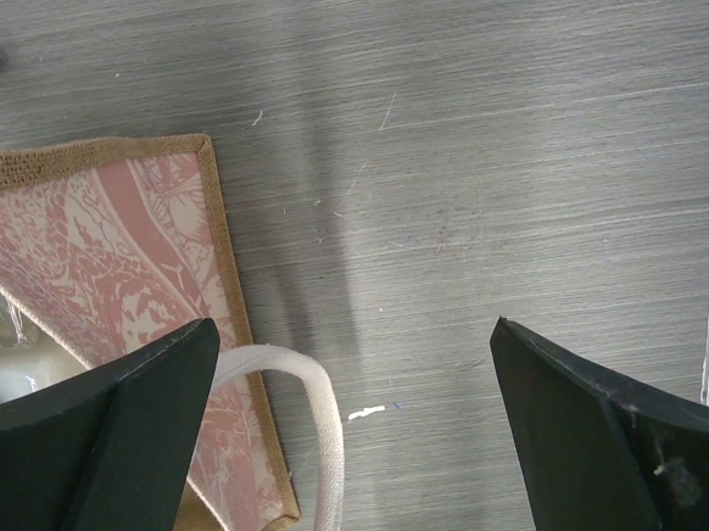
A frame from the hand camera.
If I'm looking through this camera, how far away is pixel (117, 82)?
Options: 16 centimetres | 33 centimetres
Answer: 33 centimetres
Camera distance of pixel (383, 351)?
Options: 8 centimetres | 18 centimetres | 84 centimetres | 38 centimetres
Answer: 38 centimetres
Pixel (46, 191) to pixel (551, 263), how far?
Options: 54 centimetres | 32 centimetres
Answer: 32 centimetres
